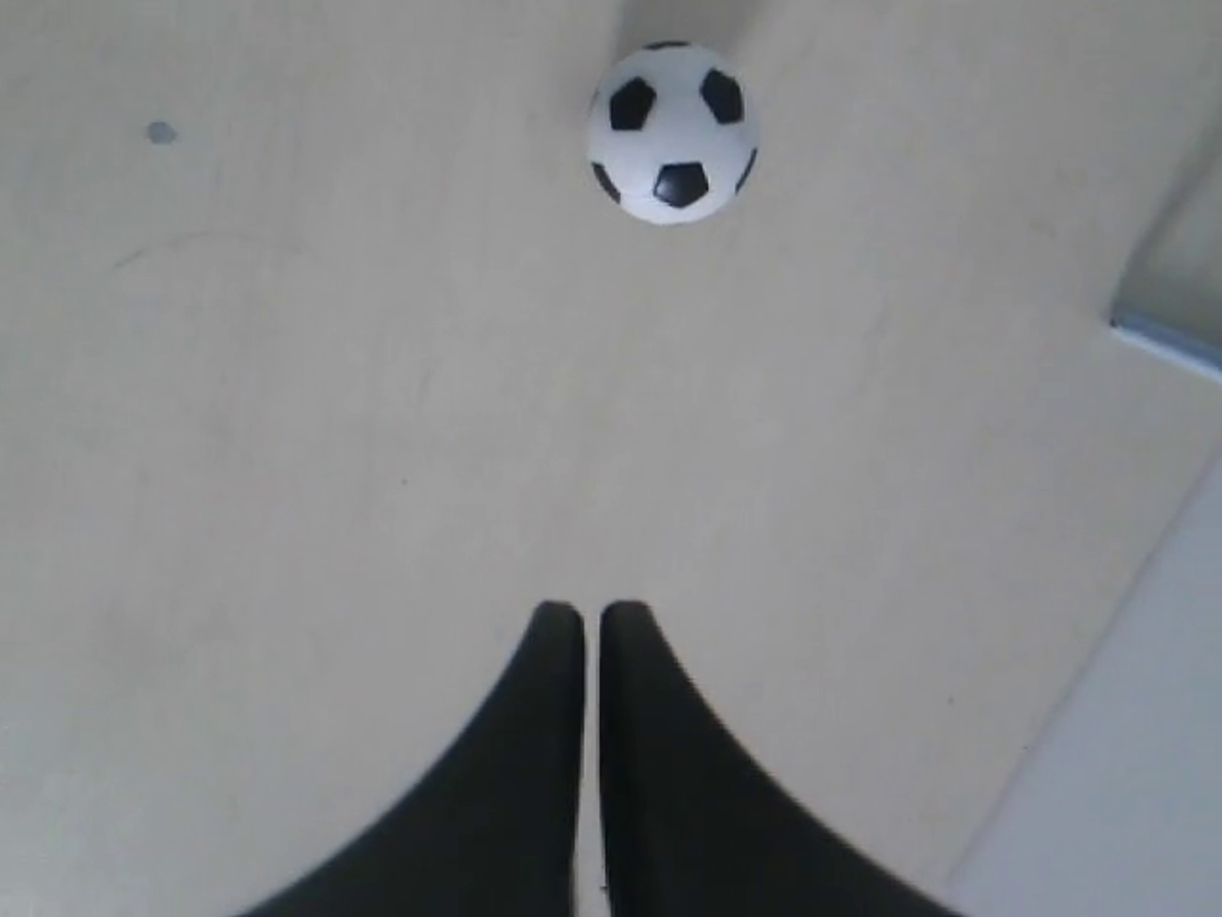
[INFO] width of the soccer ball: 33 millimetres
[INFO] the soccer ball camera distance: 180 millimetres
